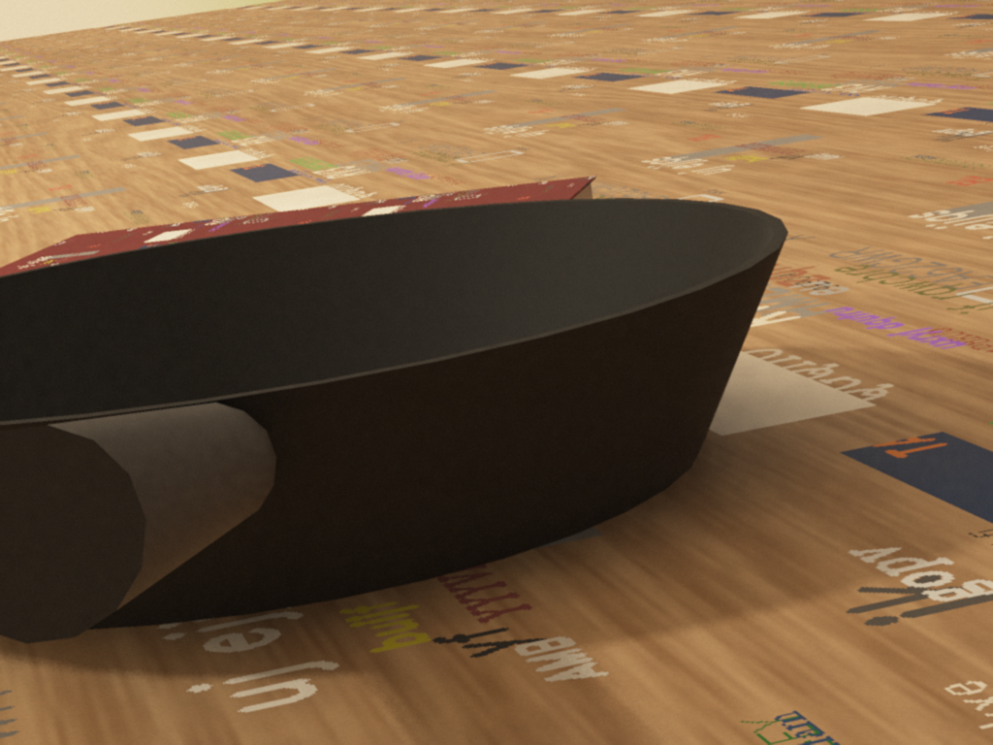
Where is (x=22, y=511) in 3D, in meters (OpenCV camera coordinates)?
(-0.047, 0.014, 0.235)

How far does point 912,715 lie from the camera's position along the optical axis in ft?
1.102

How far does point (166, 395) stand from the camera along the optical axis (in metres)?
0.614

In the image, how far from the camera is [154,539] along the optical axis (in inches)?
9.61

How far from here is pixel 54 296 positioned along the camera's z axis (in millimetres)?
615

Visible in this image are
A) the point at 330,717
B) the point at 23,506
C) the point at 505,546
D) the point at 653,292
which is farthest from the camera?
the point at 653,292

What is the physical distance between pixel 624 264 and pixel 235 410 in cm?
20.6

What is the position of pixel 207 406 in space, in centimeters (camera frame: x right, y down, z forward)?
(-4.6, 0.6, 37.7)

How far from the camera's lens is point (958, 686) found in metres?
0.345

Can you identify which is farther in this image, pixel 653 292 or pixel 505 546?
pixel 653 292

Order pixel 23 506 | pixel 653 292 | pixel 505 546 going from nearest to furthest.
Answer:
pixel 23 506 → pixel 505 546 → pixel 653 292

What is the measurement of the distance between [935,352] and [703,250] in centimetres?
6.7

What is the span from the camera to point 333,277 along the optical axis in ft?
2.058

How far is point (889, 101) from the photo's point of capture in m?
1.196

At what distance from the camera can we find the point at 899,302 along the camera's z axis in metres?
0.650

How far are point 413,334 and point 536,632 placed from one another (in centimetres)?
22.7

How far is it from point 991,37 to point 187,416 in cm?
125.0

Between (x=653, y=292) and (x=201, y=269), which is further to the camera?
(x=201, y=269)

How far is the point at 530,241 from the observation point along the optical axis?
60.9 centimetres

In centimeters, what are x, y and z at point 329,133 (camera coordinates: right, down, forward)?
(-10.5, -15.0, 147.7)

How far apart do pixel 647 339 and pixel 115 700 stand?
0.392 feet

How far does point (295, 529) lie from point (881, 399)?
0.169m

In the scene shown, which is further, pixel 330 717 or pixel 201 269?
pixel 201 269
